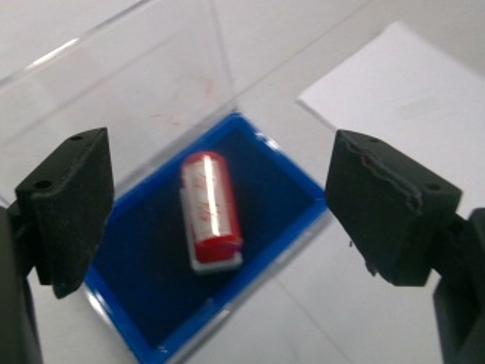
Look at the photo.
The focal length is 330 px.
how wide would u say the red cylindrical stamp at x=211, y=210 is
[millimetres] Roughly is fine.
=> 25 millimetres
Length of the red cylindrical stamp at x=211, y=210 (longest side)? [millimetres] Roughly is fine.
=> 55 millimetres
